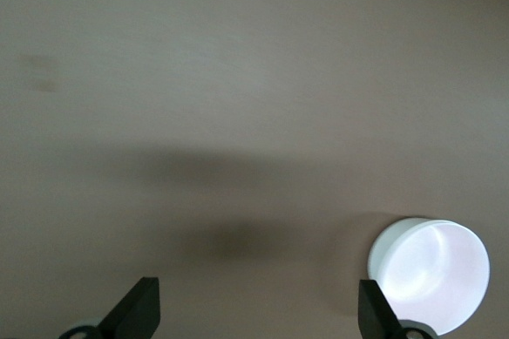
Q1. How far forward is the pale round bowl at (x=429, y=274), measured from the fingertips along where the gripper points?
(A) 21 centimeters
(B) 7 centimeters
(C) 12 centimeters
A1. (A)

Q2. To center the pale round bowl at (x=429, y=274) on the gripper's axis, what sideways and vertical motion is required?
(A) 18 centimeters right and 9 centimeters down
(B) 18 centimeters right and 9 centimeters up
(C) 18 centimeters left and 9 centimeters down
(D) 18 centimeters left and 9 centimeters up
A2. (A)

